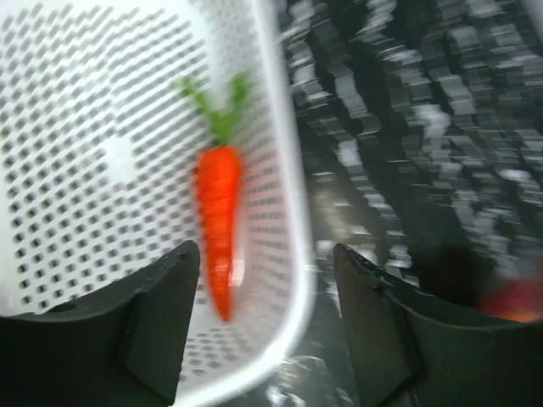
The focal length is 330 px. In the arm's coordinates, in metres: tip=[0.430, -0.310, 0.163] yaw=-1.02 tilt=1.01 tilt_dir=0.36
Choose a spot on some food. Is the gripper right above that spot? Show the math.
Food: at (219, 169)
Spot straight below the gripper: (223, 247)
Error right in the picture ≈ -0.007 m
Error up in the picture ≈ 0.061 m
Picture right, in the arm's axes = (cos(yaw), sin(yaw)) = (cos(-1.02), sin(-1.02)) = (0.523, -0.852)
Picture up, in the arm's axes = (-sin(yaw), cos(yaw)) = (0.852, 0.523)
Move = error right · picture right + error up · picture up = -0.007 · (0.523, -0.852) + 0.061 · (0.852, 0.523) = (0.048, 0.038) m
New position = tip + move = (0.430, -0.310) + (0.048, 0.038) = (0.478, -0.272) m
Length of the move = √(0.048² + 0.038²) = 0.061 m
Lined up (within 0.02 m)? 0.061 ≥ 0.02, so no
